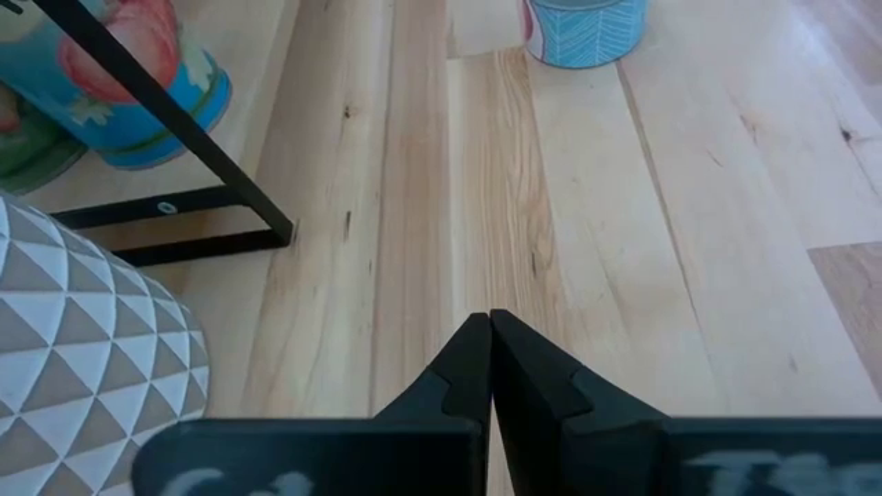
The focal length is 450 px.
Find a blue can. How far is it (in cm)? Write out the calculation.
Pixel: (583, 32)
Endpoints: (525, 34), (642, 34)
Span in the image = 642 - 525 = 117 px
True span ≈ 5.9 cm
Distance = focal length · true span / span in the image = 450 · 5.9 / 117 = 22.7 cm
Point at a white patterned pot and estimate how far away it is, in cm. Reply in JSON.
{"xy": [102, 343], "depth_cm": 13.6}
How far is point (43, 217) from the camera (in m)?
0.143
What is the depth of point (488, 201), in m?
0.203
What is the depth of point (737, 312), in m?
0.156
